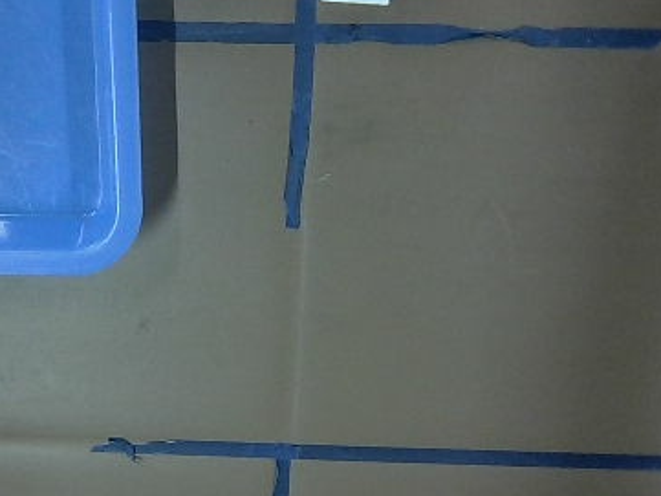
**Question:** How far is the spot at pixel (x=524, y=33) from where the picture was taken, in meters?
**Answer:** I'd estimate 0.43 m.

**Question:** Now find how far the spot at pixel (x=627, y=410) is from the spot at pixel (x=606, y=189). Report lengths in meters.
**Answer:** Approximately 0.13 m.

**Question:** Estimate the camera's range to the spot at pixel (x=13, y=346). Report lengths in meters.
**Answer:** It's about 0.47 m away.

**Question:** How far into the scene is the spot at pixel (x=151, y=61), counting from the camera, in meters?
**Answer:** 0.42 m.

